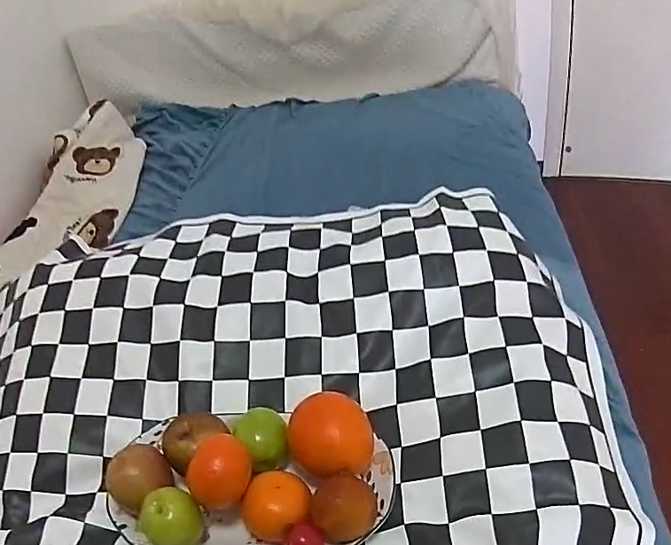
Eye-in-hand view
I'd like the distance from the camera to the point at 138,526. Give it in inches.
15.6 in
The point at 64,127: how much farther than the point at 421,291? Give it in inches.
47.0 in
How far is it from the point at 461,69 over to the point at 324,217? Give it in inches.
49.5 in
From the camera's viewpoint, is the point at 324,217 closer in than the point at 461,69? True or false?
true
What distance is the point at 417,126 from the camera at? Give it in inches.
62.0 in
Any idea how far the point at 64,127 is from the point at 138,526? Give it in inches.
69.9 in
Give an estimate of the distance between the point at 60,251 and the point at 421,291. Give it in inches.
19.3 in
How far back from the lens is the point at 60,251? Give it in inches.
27.5 in
